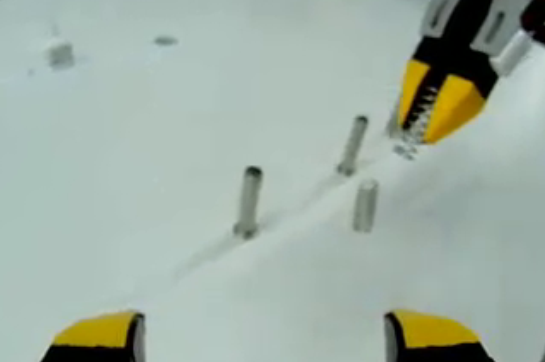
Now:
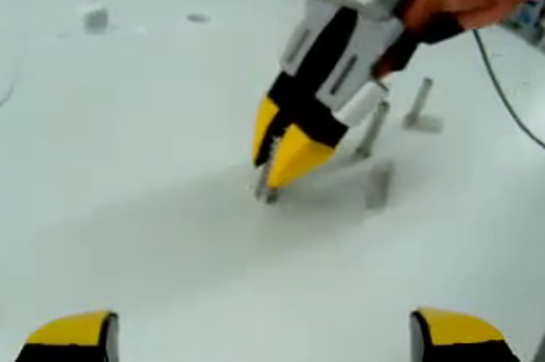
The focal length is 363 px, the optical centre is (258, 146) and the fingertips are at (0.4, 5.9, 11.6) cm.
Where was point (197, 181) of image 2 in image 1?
[180, 217]
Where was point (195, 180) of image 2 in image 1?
[178, 215]
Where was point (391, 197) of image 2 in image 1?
[378, 215]
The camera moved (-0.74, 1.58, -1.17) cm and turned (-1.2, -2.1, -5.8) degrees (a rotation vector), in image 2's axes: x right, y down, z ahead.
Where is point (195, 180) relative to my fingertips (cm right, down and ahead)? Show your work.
Match in image 1: (178, 215)
Lens distortion: too large to triangulate
Estimated depth: about 27.4 cm
Right of the camera = (x - centre x) * depth / focal length = (195 - 258) * 27.4 / 363 = -4.8 cm
Down from the camera = (y - centre y) * depth / focal length = (180 - 146) * 27.4 / 363 = 2.6 cm
From the fingertips = (right, down, depth) - fingertips = (-4.8, 2.6, 27.4) - (0.4, 5.9, 11.6) = (-5.2, -3.3, 15.8) cm
Between the fingers? no
